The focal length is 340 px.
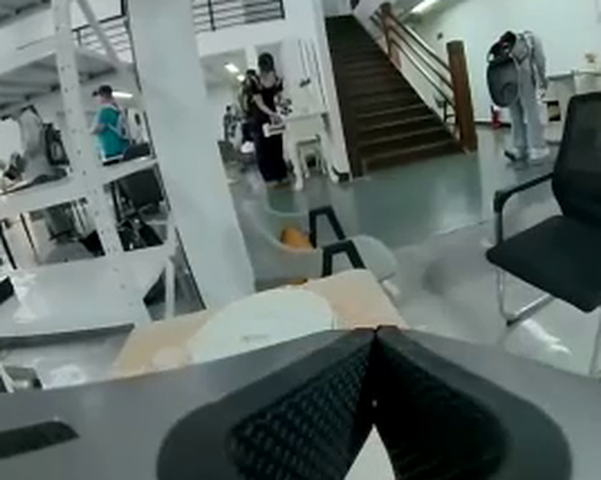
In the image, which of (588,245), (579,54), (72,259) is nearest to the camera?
(588,245)

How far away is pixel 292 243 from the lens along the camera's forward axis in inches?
57.75

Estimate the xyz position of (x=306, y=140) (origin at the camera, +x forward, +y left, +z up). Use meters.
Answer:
(3.460, -0.038, 1.032)

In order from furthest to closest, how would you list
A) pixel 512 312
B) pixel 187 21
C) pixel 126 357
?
pixel 512 312
pixel 187 21
pixel 126 357

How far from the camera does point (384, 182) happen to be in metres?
2.98

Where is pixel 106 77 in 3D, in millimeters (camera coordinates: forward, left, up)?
(1403, 928, 695)

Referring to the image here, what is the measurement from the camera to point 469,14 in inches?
151.36

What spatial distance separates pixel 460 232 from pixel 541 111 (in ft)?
5.35

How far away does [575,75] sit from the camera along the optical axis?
2.33 metres

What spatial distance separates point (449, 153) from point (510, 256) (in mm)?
2636

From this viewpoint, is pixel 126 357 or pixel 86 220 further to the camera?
pixel 86 220

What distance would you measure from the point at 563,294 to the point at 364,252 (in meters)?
0.79

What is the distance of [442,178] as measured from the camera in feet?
9.00

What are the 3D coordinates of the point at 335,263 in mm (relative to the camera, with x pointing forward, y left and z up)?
(1181, -117, -83)

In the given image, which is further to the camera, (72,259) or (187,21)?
(72,259)

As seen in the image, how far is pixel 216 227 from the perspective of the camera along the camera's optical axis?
1486mm

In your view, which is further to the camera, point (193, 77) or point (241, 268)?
point (241, 268)

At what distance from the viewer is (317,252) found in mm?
1172

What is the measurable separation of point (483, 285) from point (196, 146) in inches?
59.94

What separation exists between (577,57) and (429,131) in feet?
6.11

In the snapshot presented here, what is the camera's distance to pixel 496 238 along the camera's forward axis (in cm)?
117.5

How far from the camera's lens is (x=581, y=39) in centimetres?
226.0

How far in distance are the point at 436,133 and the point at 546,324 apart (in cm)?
278.1
